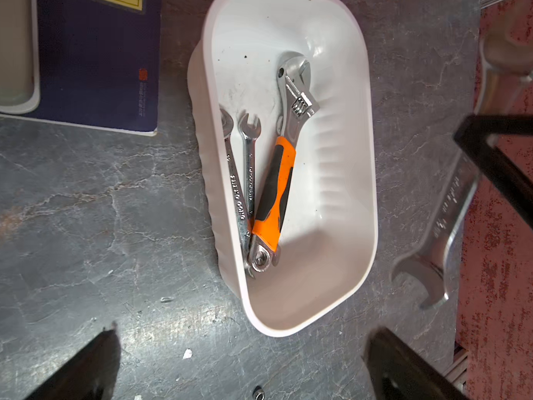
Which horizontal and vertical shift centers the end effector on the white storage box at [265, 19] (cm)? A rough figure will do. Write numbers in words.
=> right two centimetres; up eleven centimetres
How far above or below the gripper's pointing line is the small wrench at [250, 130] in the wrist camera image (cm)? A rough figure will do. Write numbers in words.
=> up three centimetres
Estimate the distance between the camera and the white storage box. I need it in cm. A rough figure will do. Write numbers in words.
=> twenty-one centimetres
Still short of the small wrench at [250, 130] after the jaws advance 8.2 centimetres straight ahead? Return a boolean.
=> true
